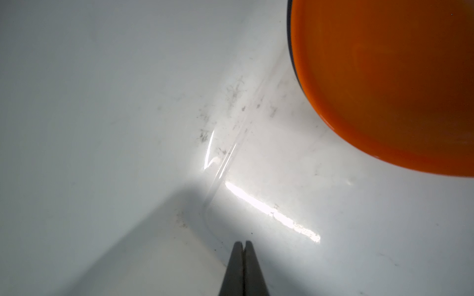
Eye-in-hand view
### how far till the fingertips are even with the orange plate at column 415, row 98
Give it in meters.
Projected onto the approach axis, the distance from the fingertips to the orange plate at column 415, row 98 comes to 0.03 m.

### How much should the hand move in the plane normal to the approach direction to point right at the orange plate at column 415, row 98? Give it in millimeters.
In gripper coordinates, pointing the fingers straight at the orange plate at column 415, row 98 calls for a shift of 95 mm to the right and 73 mm up.

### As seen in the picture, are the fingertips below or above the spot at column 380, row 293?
The fingertips appear above the spot at column 380, row 293 in the picture.

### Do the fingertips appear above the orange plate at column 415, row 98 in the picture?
No.

